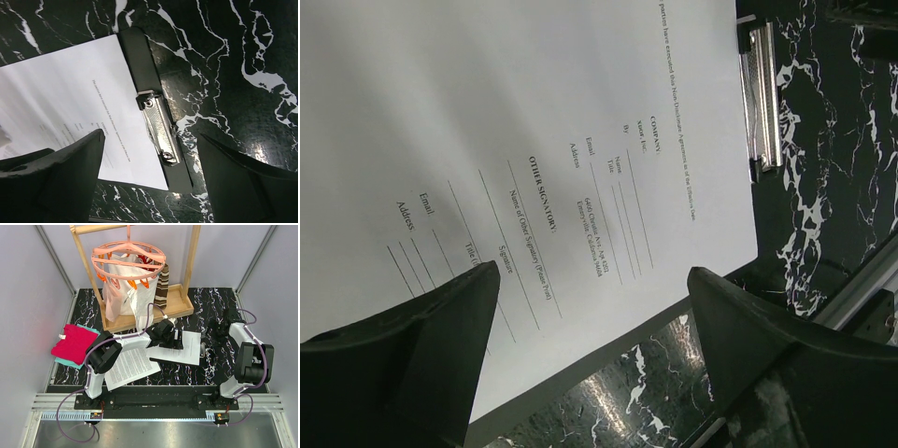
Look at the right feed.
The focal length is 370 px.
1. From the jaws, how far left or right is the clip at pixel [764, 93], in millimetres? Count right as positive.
+105
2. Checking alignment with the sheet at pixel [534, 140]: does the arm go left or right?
left
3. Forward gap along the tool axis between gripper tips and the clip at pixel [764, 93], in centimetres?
13.1
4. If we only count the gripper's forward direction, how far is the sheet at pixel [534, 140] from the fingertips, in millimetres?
54
